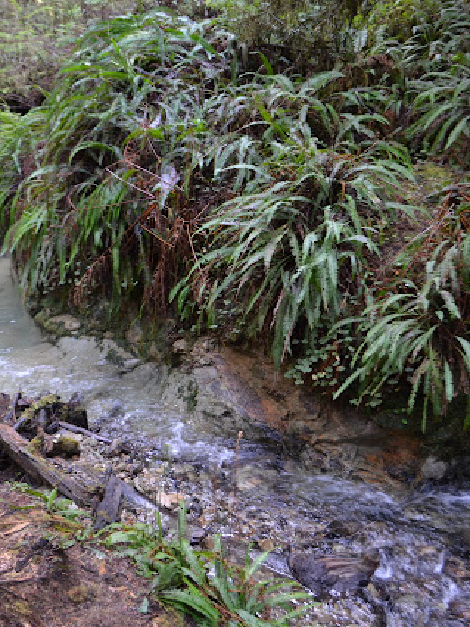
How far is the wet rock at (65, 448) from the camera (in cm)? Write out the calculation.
Edge pixels: (46, 446), (81, 448)
Actual size ~ 24.2 cm
Size in the image = sqrt((81 - 46)**2 + (448 - 446)**2) = 35 px
Focal length ~ 510 px
Depth = focal length * actual size / size in the image = 510 * 24.2 / 35 = 352.6 cm
